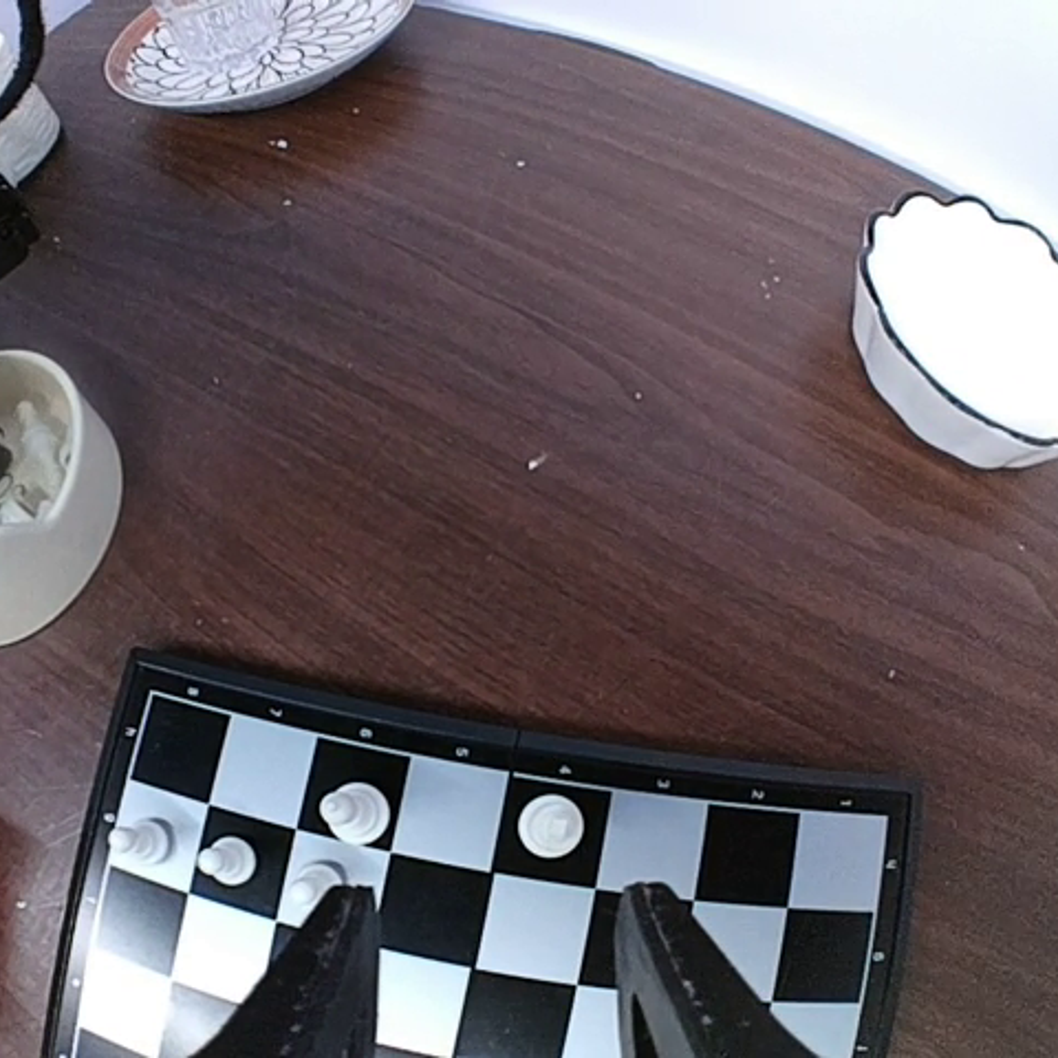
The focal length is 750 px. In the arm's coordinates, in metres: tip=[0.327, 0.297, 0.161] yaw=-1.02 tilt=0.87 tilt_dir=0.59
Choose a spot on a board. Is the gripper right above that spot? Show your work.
Board: at (790, 860)
Going straight down, the gripper lands at: (518, 888)
Error right in the picture ≈ 0.087 m
Error up in the picture ≈ 0.003 m
Picture right, in the arm's axes = (cos(yaw), sin(yaw)) = (cos(-1.02), sin(-1.02)) = (0.523, -0.852)
Picture up, in the arm's axes = (-sin(yaw), cos(yaw)) = (0.852, 0.523)
Move = error right × picture right + error up × picture up = 0.087 × (0.523, -0.852) + 0.003 × (0.852, 0.523) = (0.048, -0.073) m
Goal = tip + move = (0.327, 0.297) + (0.048, -0.073) = (0.375, 0.224) m
Distance to move = √(0.048² + (-0.073)²) = 0.087 m
Lined up (within 0.02 m)? 0.087 ≥ 0.02, so no
